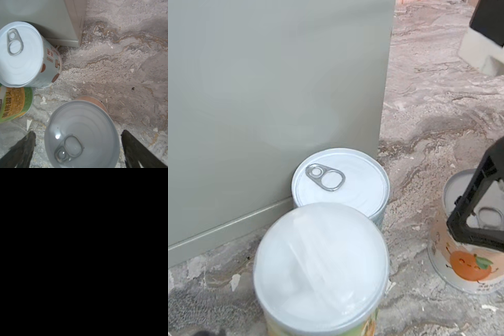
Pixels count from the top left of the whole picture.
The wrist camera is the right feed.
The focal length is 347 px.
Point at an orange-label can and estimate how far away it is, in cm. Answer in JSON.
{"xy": [473, 265], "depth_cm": 25.9}
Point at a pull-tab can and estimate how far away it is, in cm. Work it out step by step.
Location: (340, 181)
Edge pixels: (295, 170), (390, 193)
Span in pixels = √((390 − 295)² + (193 − 170)²) = 98 px
Actual span ≈ 7.7 cm
Distance = focal length × actual span ÷ span in pixels = 347 × 7.7 ÷ 98 = 27.3 cm
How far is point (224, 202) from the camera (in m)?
0.266
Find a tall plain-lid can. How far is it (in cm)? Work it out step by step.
Location: (322, 267)
Edge pixels: (252, 275), (377, 309)
Span in pixels = √((377 − 252)² + (309 − 275)²) = 130 px
Actual span ≈ 6.8 cm
Distance = focal length × actual span ÷ span in pixels = 347 × 6.8 ÷ 130 = 18.2 cm
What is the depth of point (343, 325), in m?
0.175
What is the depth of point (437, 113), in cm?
45.8
